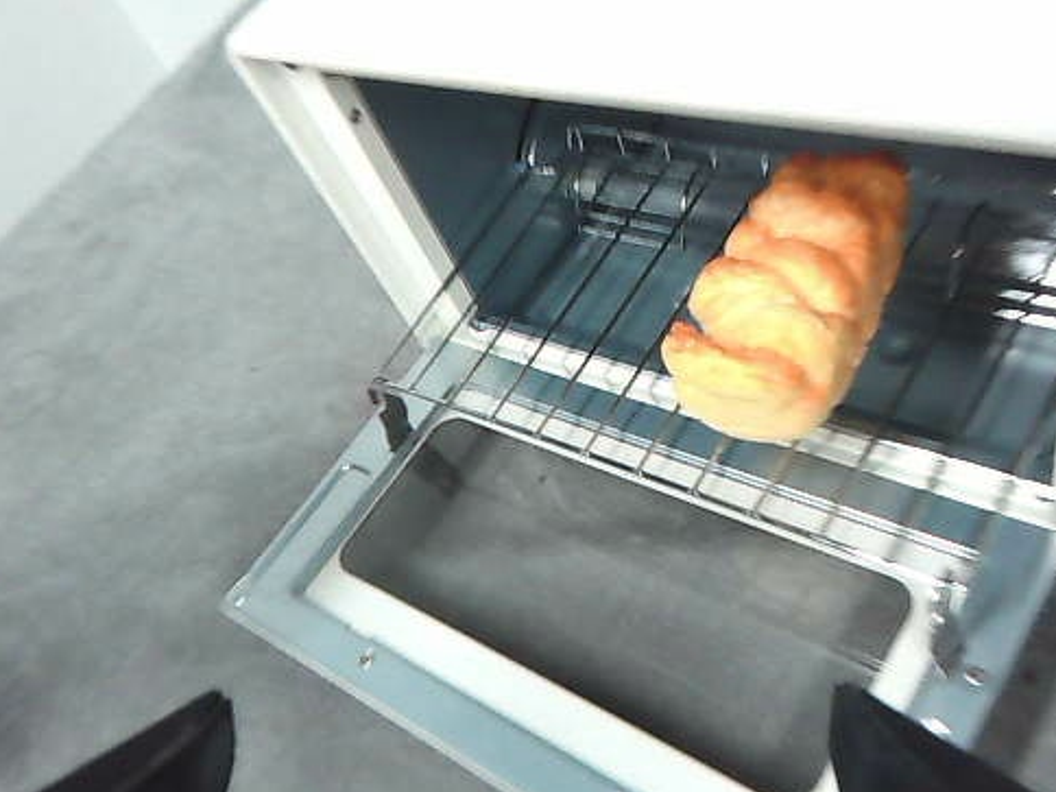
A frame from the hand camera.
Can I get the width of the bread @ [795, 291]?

About 5.5 cm

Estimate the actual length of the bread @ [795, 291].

About 10.3 cm

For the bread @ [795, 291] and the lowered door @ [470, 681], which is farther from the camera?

The lowered door

